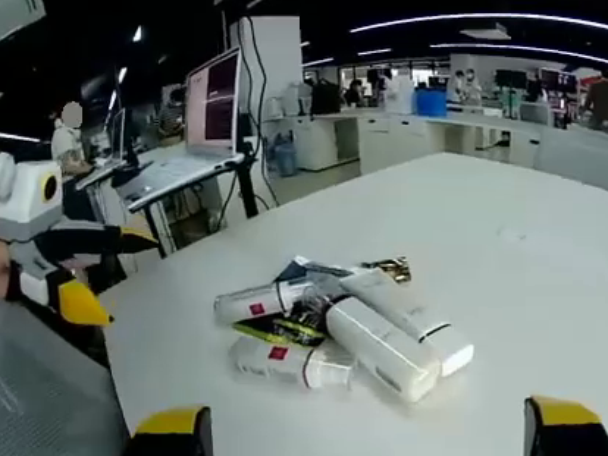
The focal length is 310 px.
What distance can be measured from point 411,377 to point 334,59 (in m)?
6.070

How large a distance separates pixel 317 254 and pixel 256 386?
0.250 meters

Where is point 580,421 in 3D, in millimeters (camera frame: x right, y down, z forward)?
(80, 56, 49)

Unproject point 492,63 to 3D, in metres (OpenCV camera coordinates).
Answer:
(2.966, -2.972, 4.014)

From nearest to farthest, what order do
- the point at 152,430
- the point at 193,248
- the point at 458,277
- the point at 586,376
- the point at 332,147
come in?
the point at 152,430
the point at 586,376
the point at 458,277
the point at 193,248
the point at 332,147

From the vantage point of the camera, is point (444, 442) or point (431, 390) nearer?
point (444, 442)

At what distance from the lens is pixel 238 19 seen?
375.8cm

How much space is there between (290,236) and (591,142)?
1107mm

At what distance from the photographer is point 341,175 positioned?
3.567 meters

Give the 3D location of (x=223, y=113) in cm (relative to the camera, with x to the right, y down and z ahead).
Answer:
(-18.3, -25.2, 63.6)

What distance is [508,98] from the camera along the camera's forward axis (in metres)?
3.540

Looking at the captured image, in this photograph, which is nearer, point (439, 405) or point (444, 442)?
point (444, 442)

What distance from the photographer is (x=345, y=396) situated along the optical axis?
0.234 metres

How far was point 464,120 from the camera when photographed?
2.222 metres

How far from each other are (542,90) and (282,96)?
376.2 cm

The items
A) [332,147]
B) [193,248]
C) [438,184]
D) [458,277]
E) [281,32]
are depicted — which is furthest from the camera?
[281,32]

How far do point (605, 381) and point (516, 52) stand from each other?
5.903 m

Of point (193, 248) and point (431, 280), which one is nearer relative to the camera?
point (431, 280)

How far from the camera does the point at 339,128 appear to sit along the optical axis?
3.762 meters

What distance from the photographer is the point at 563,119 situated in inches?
113.53

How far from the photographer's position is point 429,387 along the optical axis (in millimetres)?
211

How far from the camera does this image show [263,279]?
17.12 inches

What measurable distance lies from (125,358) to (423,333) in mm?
353
